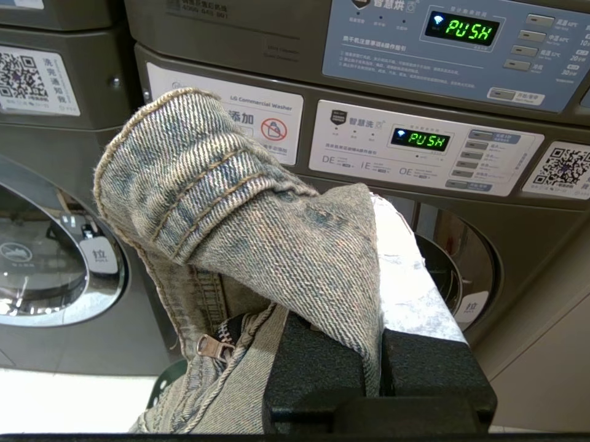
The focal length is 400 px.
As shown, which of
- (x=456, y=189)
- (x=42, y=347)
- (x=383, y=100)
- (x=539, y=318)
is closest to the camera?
(x=383, y=100)

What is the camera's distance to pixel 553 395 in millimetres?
1005

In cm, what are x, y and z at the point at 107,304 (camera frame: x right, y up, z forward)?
(-41.0, -18.3, 90.9)

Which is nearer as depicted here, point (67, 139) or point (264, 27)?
point (264, 27)

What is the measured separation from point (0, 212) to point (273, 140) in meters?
0.526

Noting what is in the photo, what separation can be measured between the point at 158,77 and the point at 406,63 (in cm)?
29.0

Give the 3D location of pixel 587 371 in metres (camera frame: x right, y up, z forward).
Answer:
(0.676, -0.347, 0.886)

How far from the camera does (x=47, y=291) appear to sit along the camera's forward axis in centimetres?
90.0

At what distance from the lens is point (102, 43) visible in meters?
0.509

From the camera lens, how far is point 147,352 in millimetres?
1092

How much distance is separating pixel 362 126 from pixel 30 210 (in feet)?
1.925

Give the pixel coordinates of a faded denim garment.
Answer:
(246, 209)

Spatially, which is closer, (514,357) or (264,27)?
(264,27)

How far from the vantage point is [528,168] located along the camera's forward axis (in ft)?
1.686

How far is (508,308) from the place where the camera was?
0.840 meters

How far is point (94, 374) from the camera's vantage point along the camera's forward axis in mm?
1199

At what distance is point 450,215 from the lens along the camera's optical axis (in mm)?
592

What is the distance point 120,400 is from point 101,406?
49 millimetres
